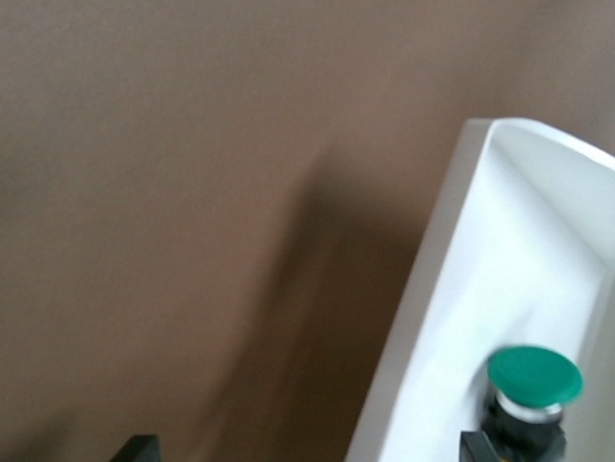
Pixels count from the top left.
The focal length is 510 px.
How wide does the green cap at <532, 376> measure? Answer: About 3.9 cm
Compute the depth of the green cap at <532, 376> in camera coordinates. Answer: About 22.1 cm
